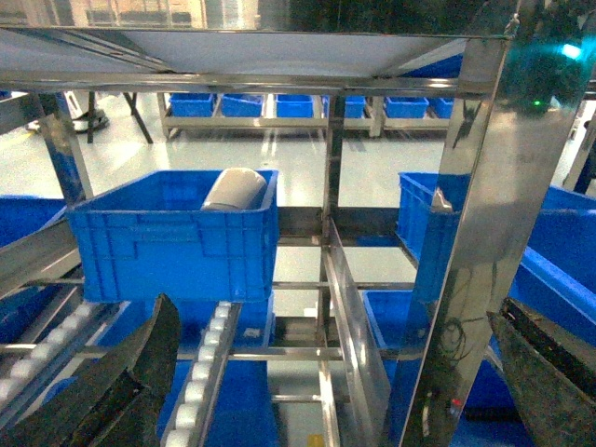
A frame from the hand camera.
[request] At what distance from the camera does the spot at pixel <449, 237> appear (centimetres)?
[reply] 19.5 cm
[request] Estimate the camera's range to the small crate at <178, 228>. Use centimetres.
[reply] 58.4 cm
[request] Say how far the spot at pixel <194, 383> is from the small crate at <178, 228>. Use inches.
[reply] 9.2 in
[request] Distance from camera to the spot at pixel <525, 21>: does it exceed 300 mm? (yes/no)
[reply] no
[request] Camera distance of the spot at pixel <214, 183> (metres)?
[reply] 0.921 m
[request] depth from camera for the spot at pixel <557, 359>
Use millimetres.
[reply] 79 mm
